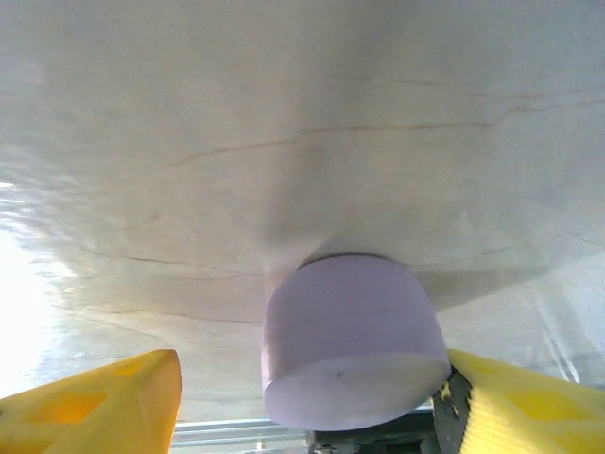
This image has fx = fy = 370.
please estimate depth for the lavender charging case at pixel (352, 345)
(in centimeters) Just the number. 6.8
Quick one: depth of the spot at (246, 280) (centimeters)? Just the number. 8.7
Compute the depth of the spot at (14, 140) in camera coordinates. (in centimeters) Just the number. 5.3
